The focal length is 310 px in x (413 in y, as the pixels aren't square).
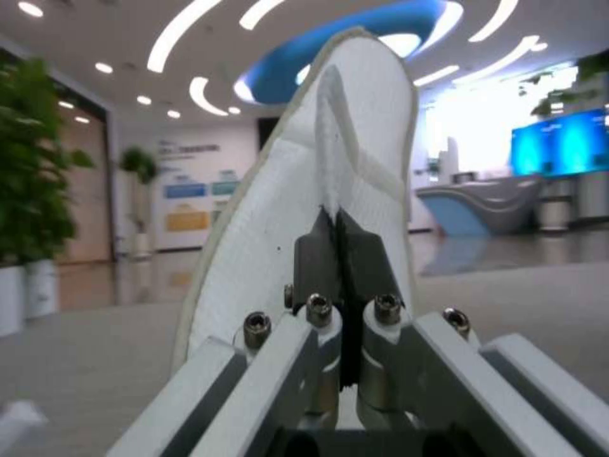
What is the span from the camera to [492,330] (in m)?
1.715

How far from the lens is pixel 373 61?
0.750 ft

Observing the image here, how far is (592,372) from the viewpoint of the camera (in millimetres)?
1233

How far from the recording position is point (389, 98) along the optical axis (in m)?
0.219

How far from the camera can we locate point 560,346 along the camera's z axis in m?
1.471

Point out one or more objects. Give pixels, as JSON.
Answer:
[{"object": "slipper", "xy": [266, 209]}]

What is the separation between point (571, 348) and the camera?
4.748 ft
